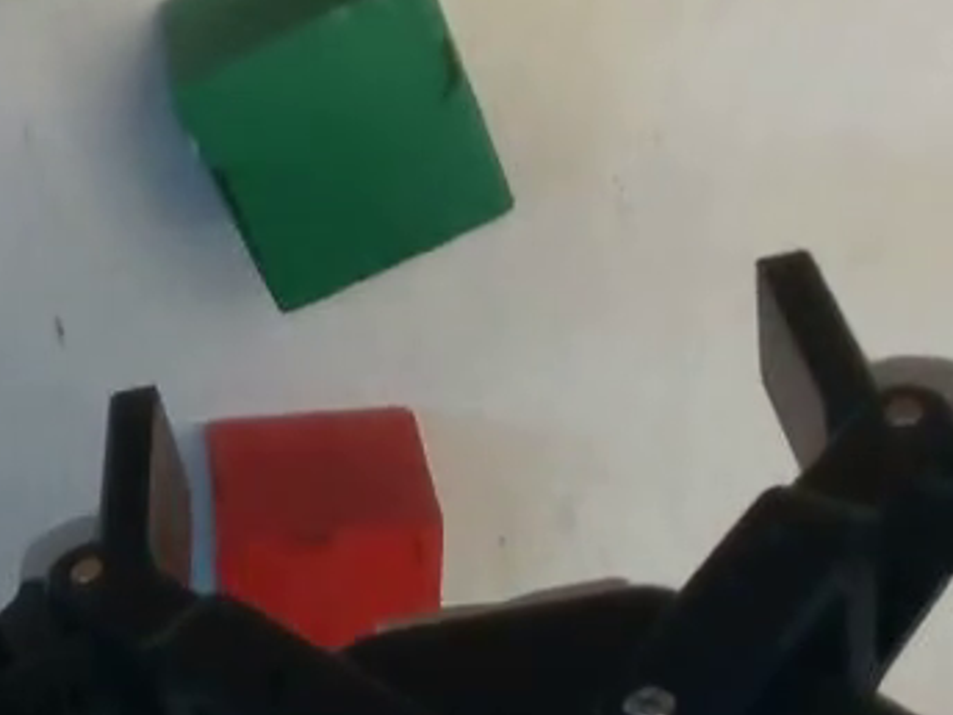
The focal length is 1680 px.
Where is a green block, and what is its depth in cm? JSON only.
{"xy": [333, 98], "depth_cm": 29.7}
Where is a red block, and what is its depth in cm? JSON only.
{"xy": [325, 522], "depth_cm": 35.9}
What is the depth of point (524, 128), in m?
0.35
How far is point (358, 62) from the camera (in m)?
0.29
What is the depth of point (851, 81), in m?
0.35
